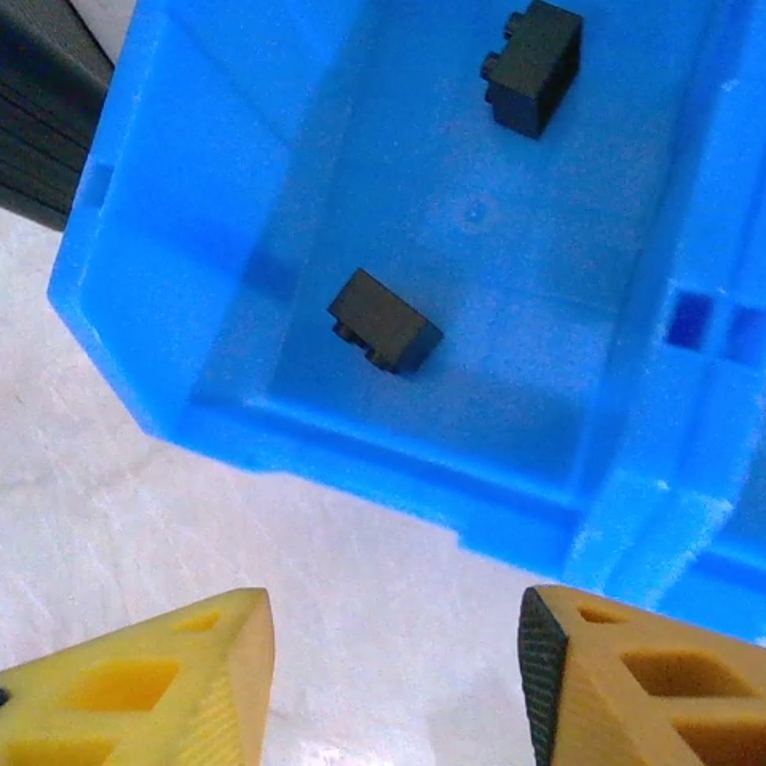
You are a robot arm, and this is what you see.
**Image-space vertical direction of the small black lego seen at <530, 78> relative to the blue tray seen at <605, 267>: up or down?**
up

**Will moving the gripper forward by 100 mm overshoot the blue tray seen at <605, 267> at the fingertips? True or false?**
False.

**Gripper needs to line up with the blue tray seen at <605, 267>. Right or left?**
right

**Keeping the small black lego seen at <530, 78> still, would the gripper need to go left to be in line with it? True or false?**
False.

